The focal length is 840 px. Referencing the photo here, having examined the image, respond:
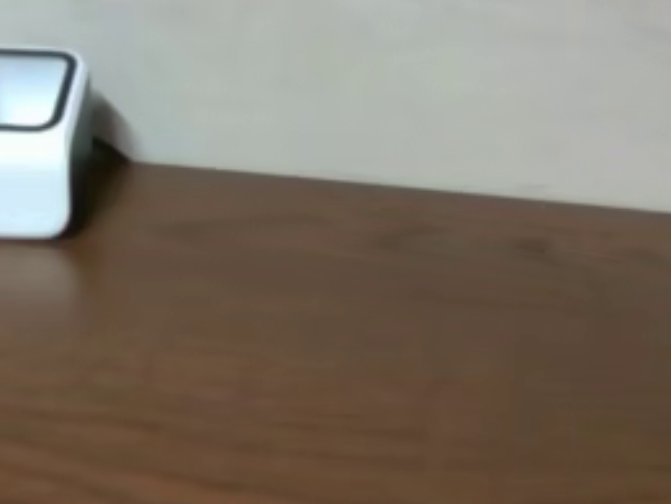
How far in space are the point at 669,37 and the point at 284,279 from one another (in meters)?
0.29

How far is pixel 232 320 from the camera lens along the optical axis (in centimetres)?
43.9

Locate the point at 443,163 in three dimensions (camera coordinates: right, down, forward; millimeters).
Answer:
(75, -62, 600)

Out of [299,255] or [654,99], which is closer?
[299,255]

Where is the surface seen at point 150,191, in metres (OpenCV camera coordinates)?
(-0.128, -0.041, 0.573)

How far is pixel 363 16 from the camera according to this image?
557mm

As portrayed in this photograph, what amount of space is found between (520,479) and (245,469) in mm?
115

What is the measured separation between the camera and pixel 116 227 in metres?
0.52

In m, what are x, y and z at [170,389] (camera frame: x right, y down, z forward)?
(-0.077, 0.065, 0.384)

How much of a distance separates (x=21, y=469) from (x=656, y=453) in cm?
27.2

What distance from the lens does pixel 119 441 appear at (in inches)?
13.74

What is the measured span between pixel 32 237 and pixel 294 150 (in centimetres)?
19.7

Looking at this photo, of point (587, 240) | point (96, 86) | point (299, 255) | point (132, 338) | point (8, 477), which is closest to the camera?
point (8, 477)

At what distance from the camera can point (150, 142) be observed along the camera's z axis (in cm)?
61.2

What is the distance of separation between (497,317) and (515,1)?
0.21 meters

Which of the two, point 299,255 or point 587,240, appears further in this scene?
point 587,240

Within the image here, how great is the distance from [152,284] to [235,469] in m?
0.16

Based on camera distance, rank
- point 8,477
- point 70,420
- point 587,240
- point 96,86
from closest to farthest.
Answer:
point 8,477, point 70,420, point 587,240, point 96,86

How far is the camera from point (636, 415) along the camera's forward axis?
0.39 metres

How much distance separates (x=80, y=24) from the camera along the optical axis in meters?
0.58

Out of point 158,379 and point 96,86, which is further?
point 96,86

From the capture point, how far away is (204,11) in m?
0.56

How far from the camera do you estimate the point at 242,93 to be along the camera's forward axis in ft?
1.93
